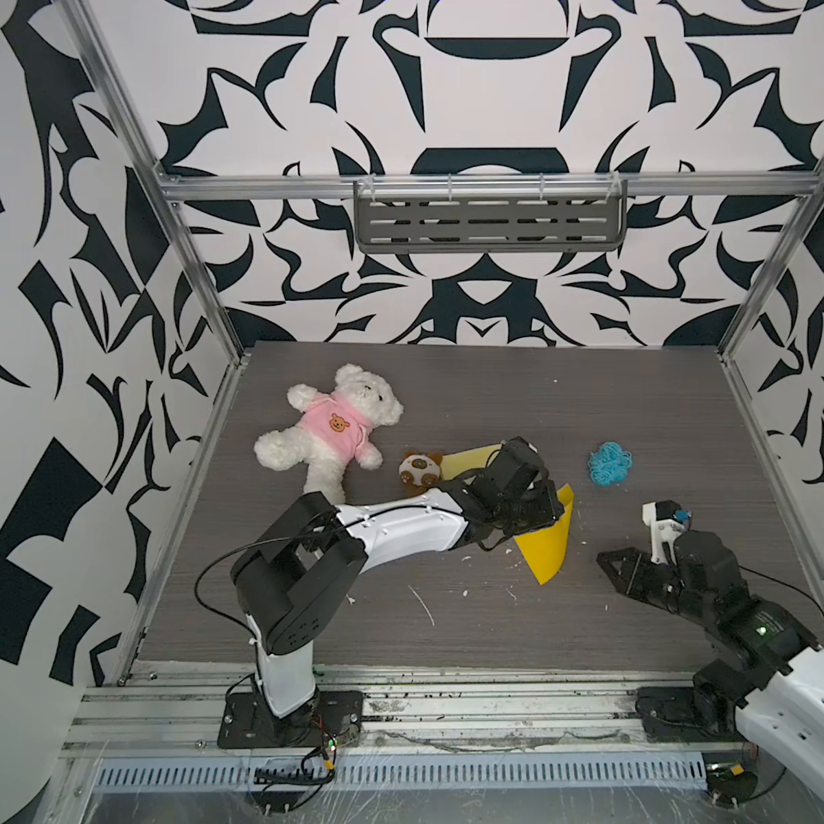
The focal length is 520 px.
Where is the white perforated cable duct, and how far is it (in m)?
(108, 774), 0.711 m
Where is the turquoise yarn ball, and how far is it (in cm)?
(609, 465), 99.9 cm
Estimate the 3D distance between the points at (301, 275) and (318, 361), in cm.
21.3
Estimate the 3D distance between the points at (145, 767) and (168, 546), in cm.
36.6
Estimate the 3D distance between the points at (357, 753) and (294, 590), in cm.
39.8
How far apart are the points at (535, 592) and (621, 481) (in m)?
0.281
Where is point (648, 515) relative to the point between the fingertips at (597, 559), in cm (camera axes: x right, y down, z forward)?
6.4, -7.8, -4.3
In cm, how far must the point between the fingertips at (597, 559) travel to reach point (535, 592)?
13.4
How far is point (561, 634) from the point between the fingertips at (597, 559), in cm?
14.3
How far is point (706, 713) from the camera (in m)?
0.673
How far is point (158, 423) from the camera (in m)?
0.971
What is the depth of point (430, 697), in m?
0.783
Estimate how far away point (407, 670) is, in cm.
82.1
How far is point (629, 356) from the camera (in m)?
1.244
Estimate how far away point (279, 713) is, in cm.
61.5
